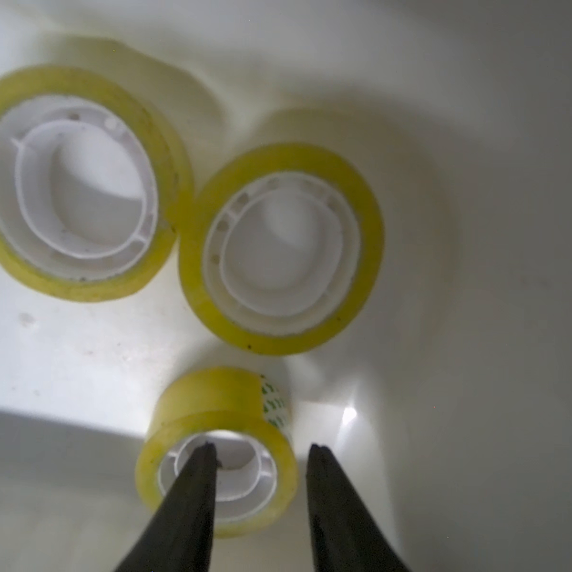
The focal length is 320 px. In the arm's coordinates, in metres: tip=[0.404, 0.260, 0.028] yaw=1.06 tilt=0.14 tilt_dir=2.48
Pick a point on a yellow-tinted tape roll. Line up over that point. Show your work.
Yellow-tinted tape roll: pixel (43, 80)
Spot straight below the gripper: (269, 463)
Error right in the image ≈ -0.044 m
Error up in the image ≈ 0.092 m
Image right, in the arm's axes = (cos(yaw), sin(yaw)) = (cos(1.06), sin(1.06)) = (0.489, 0.872)
Image up, in the arm's axes = (-sin(yaw), cos(yaw)) = (-0.872, 0.489)
Move = error right × image right + error up × image up = -0.044 × (0.489, 0.872) + 0.092 × (-0.872, 0.489) = (-0.102, 0.007) m
Target = tip + move = (0.404, 0.260) + (-0.102, 0.007) = (0.302, 0.267) m
Distance to move = √((-0.102)² + 0.007²) = 0.102 m
Lined up before the move (within 0.02 m)? 0.102 ≥ 0.02, so no
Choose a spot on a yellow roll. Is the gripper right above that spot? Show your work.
Yellow roll: pixel (319, 168)
Spot straight below the gripper: (269, 463)
Error right in the image ≈ 0.010 m
Error up in the image ≈ 0.078 m
Image right, in the arm's axes = (cos(yaw), sin(yaw)) = (cos(1.06), sin(1.06)) = (0.489, 0.872)
Image up, in the arm's axes = (-sin(yaw), cos(yaw)) = (-0.872, 0.489)
Move = error right × image right + error up × image up = 0.010 × (0.489, 0.872) + 0.078 × (-0.872, 0.489) = (-0.063, 0.047) m
Target = tip + move = (0.404, 0.260) + (-0.063, 0.047) = (0.341, 0.307) m
Distance to move = √((-0.063)² + 0.047²) = 0.079 m
Lined up (within 0.02 m)? 0.079 ≥ 0.02, so no
